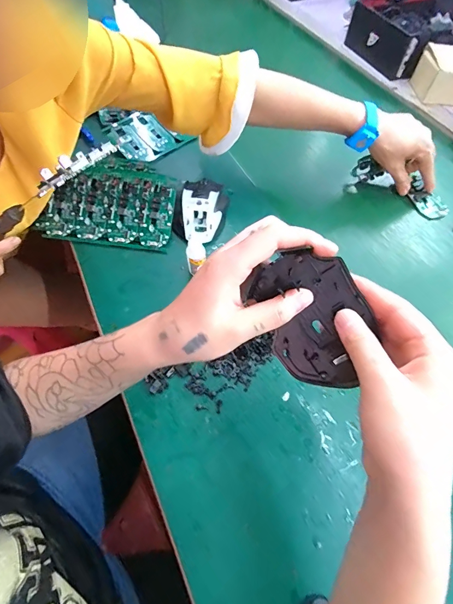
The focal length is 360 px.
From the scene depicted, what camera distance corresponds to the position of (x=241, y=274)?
0.24 m

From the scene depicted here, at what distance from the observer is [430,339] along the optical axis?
22.4 cm

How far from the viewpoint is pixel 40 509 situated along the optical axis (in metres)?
0.45

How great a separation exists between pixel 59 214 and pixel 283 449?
0.44m

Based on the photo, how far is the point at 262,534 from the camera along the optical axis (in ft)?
1.13

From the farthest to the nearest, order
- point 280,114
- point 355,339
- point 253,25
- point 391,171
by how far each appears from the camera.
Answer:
point 253,25, point 391,171, point 280,114, point 355,339

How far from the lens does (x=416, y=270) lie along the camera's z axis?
50.4cm

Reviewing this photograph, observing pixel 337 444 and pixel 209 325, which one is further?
pixel 337 444

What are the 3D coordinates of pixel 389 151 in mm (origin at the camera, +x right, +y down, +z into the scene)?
(234, -217, 504)

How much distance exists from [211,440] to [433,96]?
0.76m

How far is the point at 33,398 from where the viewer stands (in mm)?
320

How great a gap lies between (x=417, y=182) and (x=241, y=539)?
0.57 meters

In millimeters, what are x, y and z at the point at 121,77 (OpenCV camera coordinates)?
(-132, -281, 427)

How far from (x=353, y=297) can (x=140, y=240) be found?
1.117 feet

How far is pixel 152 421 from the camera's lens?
0.40 meters

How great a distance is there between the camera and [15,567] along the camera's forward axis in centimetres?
25.7

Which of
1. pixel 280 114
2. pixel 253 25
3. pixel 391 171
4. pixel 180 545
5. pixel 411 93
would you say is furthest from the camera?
pixel 253 25

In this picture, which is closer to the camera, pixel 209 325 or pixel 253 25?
pixel 209 325

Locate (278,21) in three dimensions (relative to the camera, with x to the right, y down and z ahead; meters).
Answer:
(0.157, -0.842, 1.022)

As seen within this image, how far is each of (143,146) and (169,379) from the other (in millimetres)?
422

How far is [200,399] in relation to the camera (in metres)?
0.41

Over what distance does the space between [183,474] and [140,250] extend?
11.55 inches
